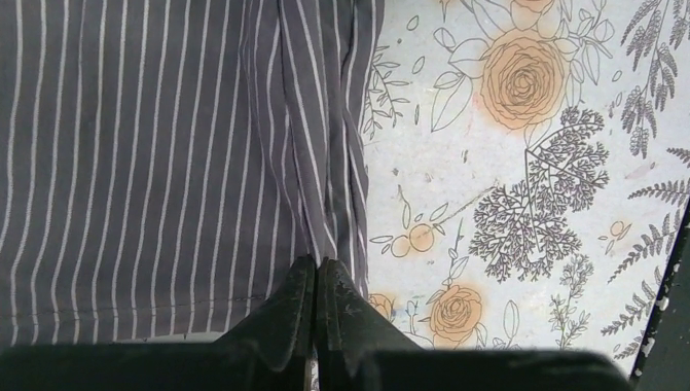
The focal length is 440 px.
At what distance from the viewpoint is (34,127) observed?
150mm

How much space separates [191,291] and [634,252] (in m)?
0.21

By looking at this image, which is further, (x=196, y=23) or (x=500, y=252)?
(x=500, y=252)

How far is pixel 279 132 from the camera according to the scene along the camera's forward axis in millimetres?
164

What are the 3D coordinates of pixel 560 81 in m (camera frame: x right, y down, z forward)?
(0.092, -0.048, 0.194)

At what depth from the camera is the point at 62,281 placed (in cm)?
16.1

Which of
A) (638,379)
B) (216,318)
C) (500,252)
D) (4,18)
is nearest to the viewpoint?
(4,18)

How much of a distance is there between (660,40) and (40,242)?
26.9 cm

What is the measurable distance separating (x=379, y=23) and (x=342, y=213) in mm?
73

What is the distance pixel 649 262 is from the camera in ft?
0.75

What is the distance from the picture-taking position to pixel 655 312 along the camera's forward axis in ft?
0.77

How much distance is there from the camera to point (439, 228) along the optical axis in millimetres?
194

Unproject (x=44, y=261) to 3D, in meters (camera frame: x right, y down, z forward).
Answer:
(-0.112, 0.025, 0.158)

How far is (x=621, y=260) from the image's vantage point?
0.22 meters

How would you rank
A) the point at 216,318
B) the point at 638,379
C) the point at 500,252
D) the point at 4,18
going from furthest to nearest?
the point at 638,379 > the point at 500,252 > the point at 216,318 > the point at 4,18

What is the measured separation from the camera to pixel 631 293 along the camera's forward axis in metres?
0.23

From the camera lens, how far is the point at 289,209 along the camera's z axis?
17.6cm

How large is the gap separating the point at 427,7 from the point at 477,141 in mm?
57

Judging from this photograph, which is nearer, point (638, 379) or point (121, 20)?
point (121, 20)

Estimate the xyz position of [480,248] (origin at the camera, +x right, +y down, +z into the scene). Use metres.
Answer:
(0.061, 0.024, 0.201)

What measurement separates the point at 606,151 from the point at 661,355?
0.13 m

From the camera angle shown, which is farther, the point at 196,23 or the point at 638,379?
the point at 638,379

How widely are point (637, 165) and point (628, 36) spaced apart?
0.192 feet
